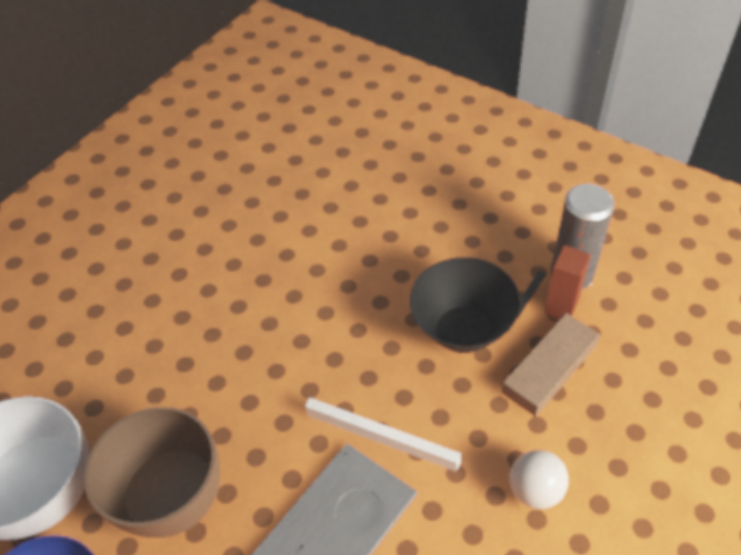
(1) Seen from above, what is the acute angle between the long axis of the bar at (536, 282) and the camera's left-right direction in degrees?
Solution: 57
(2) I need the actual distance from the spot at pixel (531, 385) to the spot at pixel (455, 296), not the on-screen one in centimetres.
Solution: 14.4
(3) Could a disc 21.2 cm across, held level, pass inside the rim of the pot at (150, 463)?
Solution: No
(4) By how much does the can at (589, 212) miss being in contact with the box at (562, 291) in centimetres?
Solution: 0.7
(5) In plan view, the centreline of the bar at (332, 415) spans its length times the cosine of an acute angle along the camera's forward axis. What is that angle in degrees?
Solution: 61
